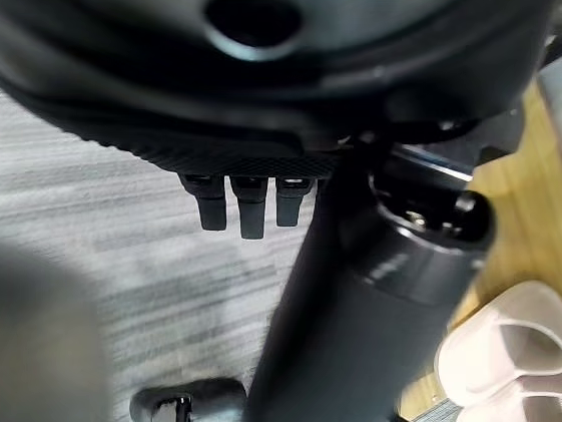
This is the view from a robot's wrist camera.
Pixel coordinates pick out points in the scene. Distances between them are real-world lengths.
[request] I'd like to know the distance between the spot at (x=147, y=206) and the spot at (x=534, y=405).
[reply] 63.2 cm
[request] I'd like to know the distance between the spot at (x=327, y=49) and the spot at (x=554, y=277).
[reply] 47.6 cm
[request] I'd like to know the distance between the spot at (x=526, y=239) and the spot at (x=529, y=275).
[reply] 4.8 cm
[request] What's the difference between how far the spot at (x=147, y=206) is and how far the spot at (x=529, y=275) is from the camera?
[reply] 16.5 cm
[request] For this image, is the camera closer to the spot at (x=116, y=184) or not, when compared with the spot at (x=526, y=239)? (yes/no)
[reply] No
